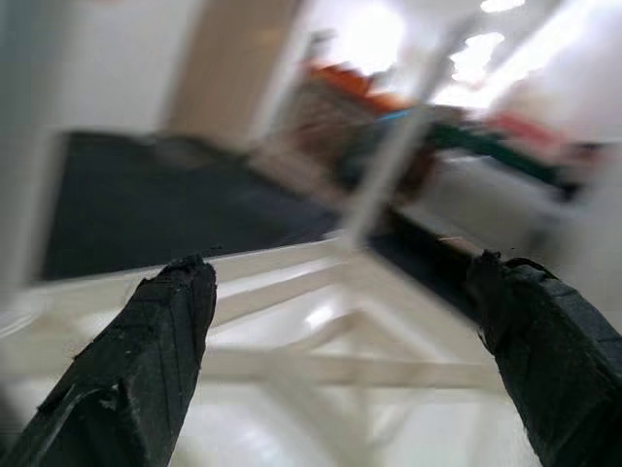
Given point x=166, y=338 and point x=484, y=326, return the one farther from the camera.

Point x=484, y=326

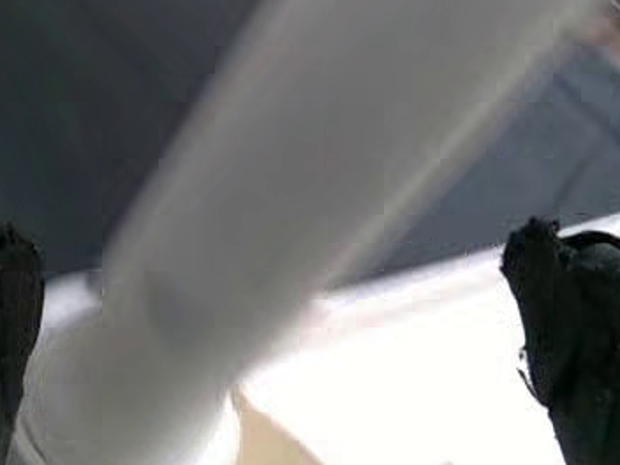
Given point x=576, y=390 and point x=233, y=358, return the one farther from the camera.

Point x=233, y=358

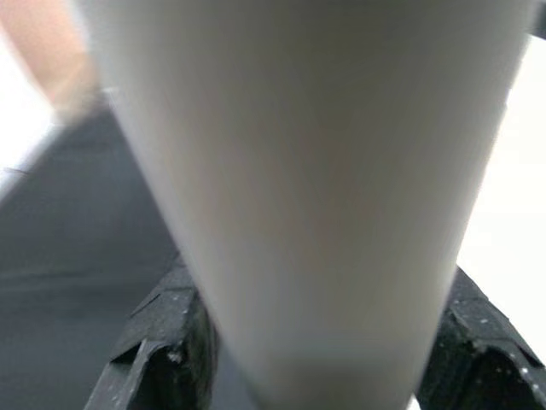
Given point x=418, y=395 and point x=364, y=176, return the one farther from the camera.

Point x=418, y=395

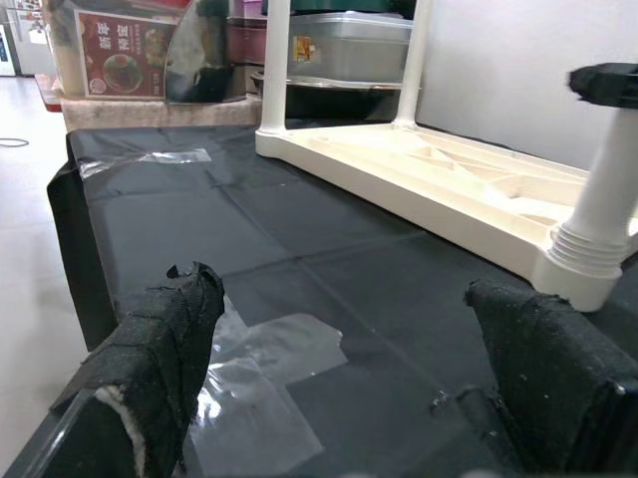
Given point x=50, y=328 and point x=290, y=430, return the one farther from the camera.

Point x=50, y=328

